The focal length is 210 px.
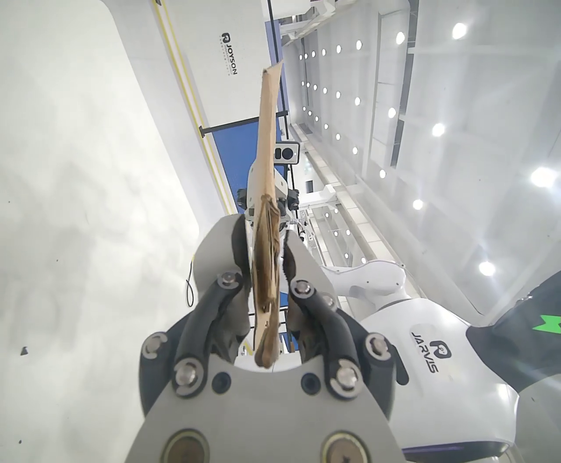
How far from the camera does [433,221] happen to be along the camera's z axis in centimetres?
409.4

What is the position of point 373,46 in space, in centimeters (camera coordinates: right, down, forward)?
(244.1, -437.6, 455.8)

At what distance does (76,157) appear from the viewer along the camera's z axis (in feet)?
0.928

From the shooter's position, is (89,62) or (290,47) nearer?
(89,62)

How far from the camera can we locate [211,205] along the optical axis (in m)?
2.812

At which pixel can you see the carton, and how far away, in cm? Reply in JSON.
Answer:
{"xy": [266, 245], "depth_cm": 10.3}

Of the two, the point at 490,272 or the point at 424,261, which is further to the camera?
the point at 424,261

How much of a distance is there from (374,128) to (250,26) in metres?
4.235

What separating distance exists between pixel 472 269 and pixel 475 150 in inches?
79.07

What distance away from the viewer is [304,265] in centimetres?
10.3

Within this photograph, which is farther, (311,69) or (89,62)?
(311,69)

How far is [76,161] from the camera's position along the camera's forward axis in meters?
0.283

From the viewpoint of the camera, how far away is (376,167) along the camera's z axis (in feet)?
18.128

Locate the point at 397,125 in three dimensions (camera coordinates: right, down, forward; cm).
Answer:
(289.0, -245.4, 453.5)

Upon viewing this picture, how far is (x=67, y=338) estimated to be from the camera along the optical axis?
0.233m

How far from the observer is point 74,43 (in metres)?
0.286

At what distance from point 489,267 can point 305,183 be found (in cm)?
520.1

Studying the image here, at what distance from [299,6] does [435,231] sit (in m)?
5.137
